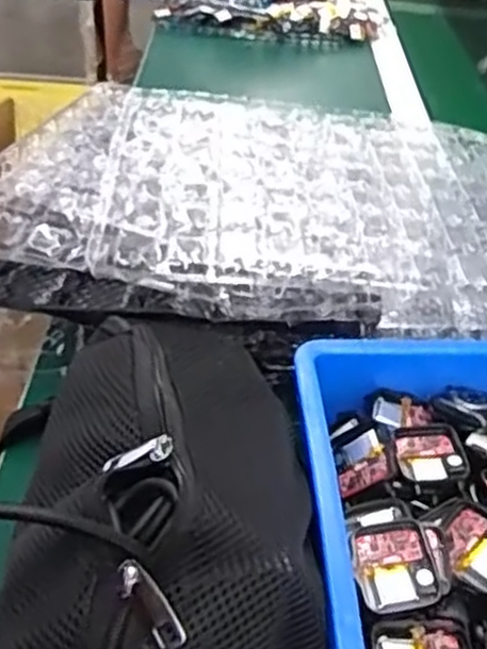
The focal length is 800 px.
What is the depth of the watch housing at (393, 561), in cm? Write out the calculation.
Endpoints: (354, 573), (443, 557)
Actual span ≈ 4.2 cm
Apparent span = √((443 - 354)² + (573 - 557)²) = 90 px
Depth = focal length × actual span / apparent span = 800 × 4.2 / 90 = 37.3 cm
